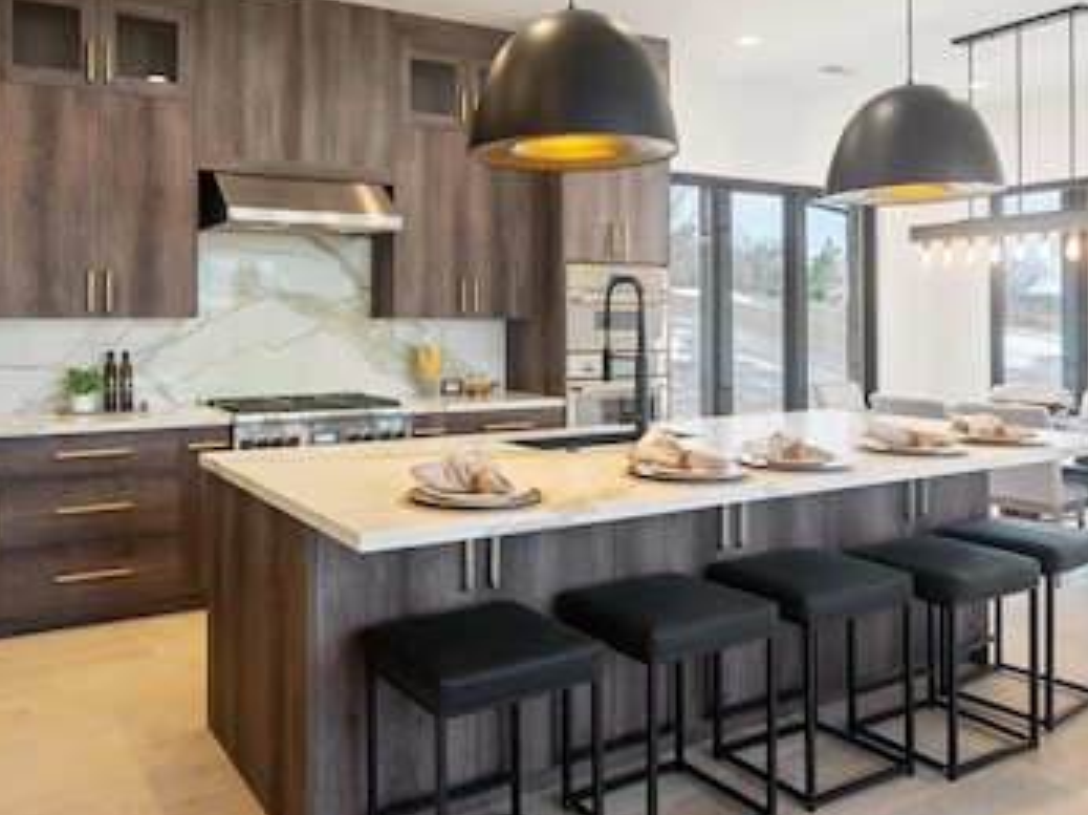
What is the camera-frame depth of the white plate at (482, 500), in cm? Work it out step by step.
Edge pixels: (406, 497), (541, 500)
Actual size parallel to the image plane ≈ 31.5 cm
Size in the image = sqrt((541 - 406)^2 + (500 - 497)^2) = 135 px
Focal length ≈ 930 px
Distance = focal length * actual size / size in the image = 930 * 31.5 / 135 = 217.0 cm
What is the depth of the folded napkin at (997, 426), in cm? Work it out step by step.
Edge pixels: (951, 429), (1031, 430)
Actual size parallel to the image plane ≈ 29.4 cm
Size in the image = sqrt((1031 - 951)^2 + (430 - 429)^2) = 80 px
Distance = focal length * actual size / size in the image = 930 * 29.4 / 80 = 341.8 cm
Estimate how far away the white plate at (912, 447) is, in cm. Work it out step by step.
Edge pixels: (859, 443), (966, 453)
Actual size parallel to the image plane ≈ 35.1 cm
Size in the image = sqrt((966 - 859)^2 + (453 - 443)^2) = 107 px
Distance = focal length * actual size / size in the image = 930 * 35.1 / 107 = 305.1 cm
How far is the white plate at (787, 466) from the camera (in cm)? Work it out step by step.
Edge pixels: (741, 463), (850, 463)
Actual size parallel to the image plane ≈ 31.7 cm
Size in the image = 850 - 741 = 109 px
Distance = focal length * actual size / size in the image = 930 * 31.7 / 109 = 270.5 cm
